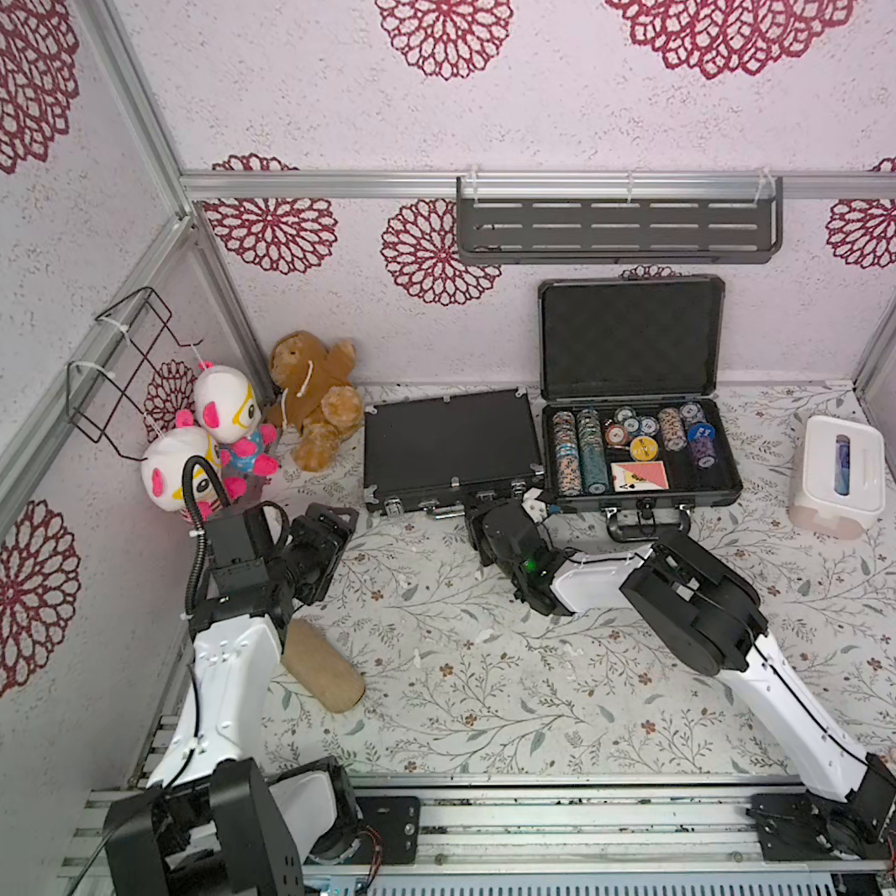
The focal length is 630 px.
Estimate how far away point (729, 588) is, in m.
0.640
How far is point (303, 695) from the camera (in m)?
0.856
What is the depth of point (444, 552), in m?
1.012
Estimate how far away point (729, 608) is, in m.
0.626
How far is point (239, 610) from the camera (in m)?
0.588
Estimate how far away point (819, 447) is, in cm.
104.0
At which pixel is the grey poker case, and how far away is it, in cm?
(636, 431), 113.7 cm
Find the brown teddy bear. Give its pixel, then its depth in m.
(319, 403), 1.012 m
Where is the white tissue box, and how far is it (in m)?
(844, 490), 0.988 m
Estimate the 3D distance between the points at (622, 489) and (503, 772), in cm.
46.8
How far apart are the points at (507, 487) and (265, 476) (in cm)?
44.2
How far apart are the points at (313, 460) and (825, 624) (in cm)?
83.9
